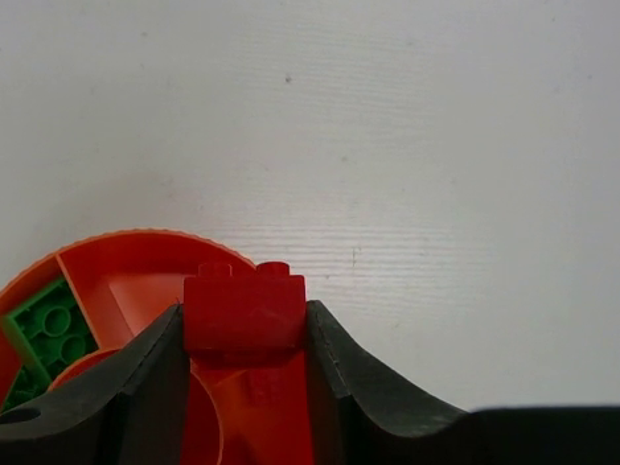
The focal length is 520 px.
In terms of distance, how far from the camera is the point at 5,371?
20.4 centimetres

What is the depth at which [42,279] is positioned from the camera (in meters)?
0.197

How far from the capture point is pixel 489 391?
0.304 metres

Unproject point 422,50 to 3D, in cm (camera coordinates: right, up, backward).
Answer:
(7.0, 11.4, -33.7)

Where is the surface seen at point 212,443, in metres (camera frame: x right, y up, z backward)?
(-0.032, -0.070, -0.169)

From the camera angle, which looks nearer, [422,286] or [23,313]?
[23,313]

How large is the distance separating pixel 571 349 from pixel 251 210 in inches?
8.05

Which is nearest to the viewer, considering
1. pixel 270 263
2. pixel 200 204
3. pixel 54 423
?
pixel 54 423

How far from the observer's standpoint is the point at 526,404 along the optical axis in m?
0.306

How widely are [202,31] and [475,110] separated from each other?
0.575ft

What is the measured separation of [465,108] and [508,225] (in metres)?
0.076

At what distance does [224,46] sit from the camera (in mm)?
318

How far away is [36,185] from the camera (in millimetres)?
286

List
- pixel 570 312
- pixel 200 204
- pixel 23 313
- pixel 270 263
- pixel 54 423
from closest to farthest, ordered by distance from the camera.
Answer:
1. pixel 54 423
2. pixel 270 263
3. pixel 23 313
4. pixel 200 204
5. pixel 570 312

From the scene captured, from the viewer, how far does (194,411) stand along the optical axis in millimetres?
173

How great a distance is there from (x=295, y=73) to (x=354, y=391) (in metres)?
0.268

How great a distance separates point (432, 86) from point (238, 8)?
130 millimetres

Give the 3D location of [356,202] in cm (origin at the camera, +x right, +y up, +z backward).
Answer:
(2.7, 1.7, -31.2)

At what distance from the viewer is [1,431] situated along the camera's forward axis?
0.059 metres

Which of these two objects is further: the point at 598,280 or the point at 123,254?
the point at 598,280

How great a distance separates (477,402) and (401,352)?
0.052 metres

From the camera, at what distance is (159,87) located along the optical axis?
0.307 metres
